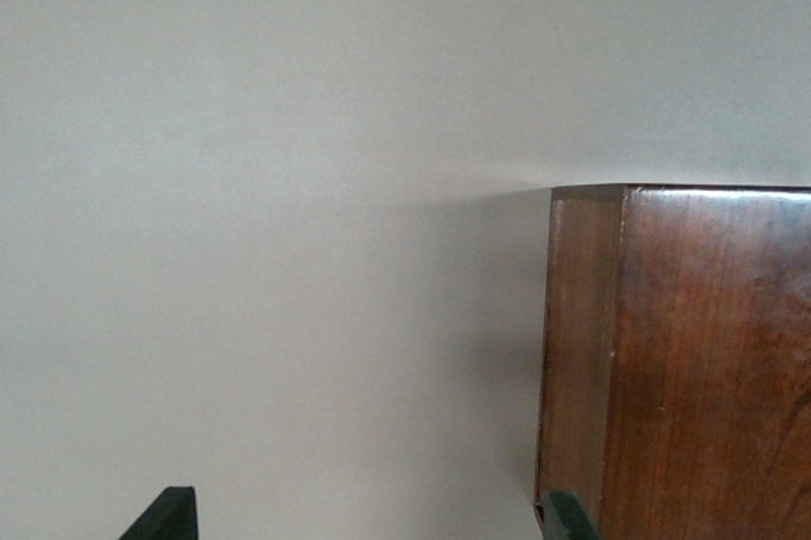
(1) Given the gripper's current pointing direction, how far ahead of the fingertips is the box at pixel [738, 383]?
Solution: Approximately 23.8 centimetres
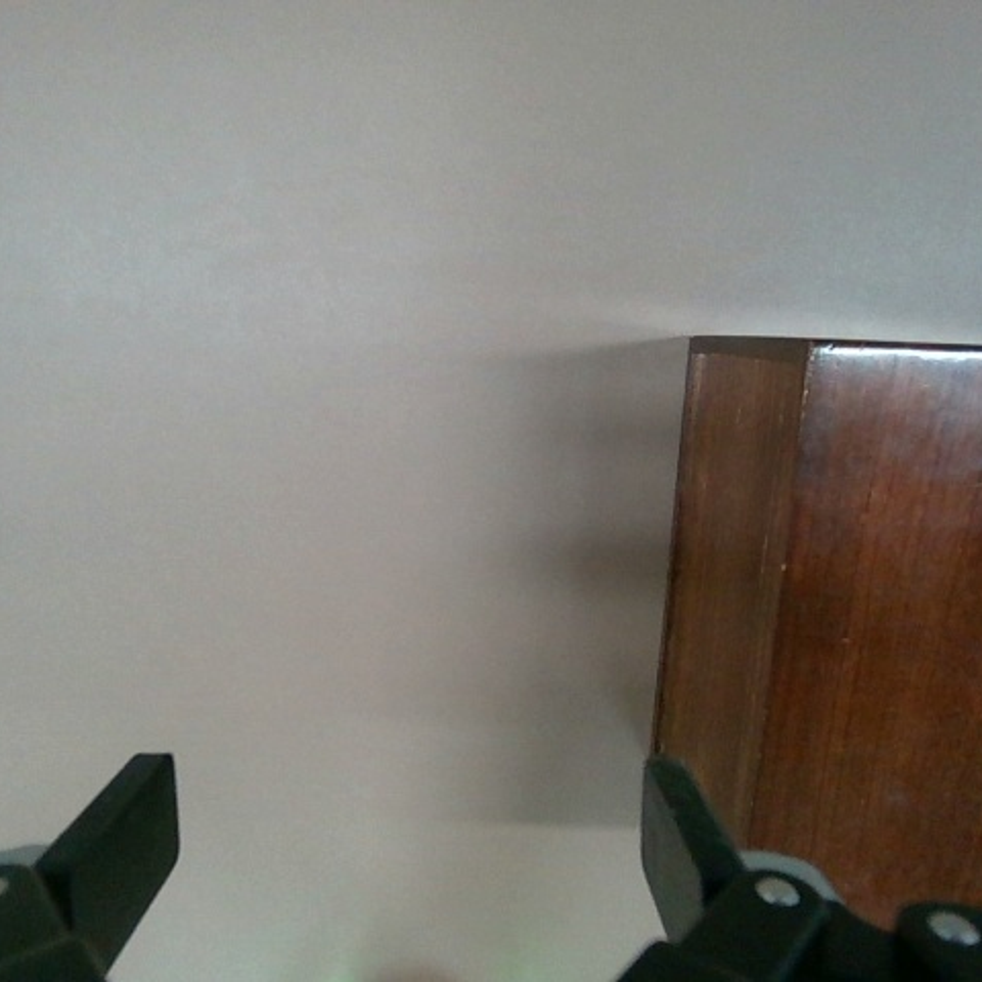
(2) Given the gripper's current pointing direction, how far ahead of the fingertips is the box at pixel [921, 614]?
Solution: Approximately 24.2 centimetres
